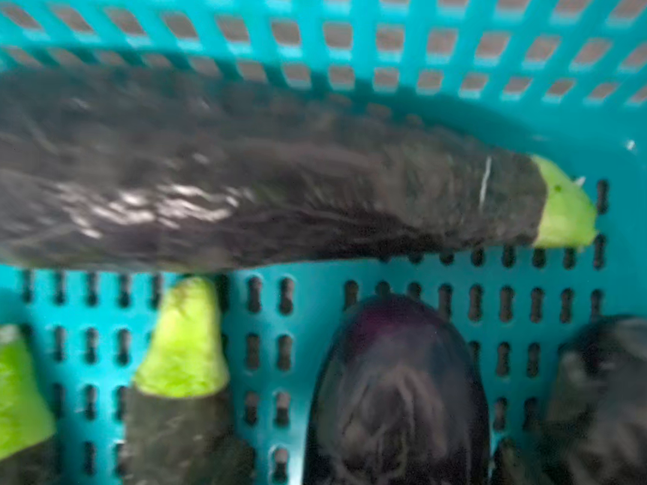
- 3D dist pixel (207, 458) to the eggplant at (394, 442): 4.9 centimetres.
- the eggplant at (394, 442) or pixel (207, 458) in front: The eggplant at (394, 442).
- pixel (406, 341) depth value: 8.2 centimetres.
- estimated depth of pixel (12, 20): 8.8 centimetres.
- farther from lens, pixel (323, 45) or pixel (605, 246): Pixel (605, 246).
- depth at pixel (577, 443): 8.5 centimetres.
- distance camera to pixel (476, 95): 9.4 centimetres.
